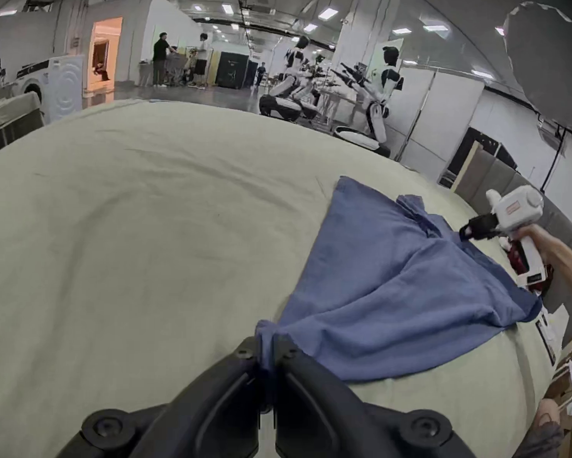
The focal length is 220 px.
For this photo, is the bed at <135, 246> or pixel <90, 155> closer to the camera?
bed at <135, 246>
What depth does the camera see pixel <275, 306> at (mm)? A rough figure will do. Just the number.
166
Which of pixel <199, 116> or the soft blue shirt at <396, 291> is the shorter distance from the camera?
soft blue shirt at <396, 291>
How far back from the lens is pixel <303, 92> (mm)? A rough figure will do. Just the number.
4213
I need the actual distance from the bed at <135, 246> to the soft blue shirt at <396, 291>, not the on-screen one. In mm, please. A rough figure will do. Just the number.
246
How far from pixel <303, 92> is pixel <329, 80> (mm)? A rough figure will do. Just the number.
1023
what depth is pixel <110, 333> at
In mm, please. A rough figure will do. Just the number.
102
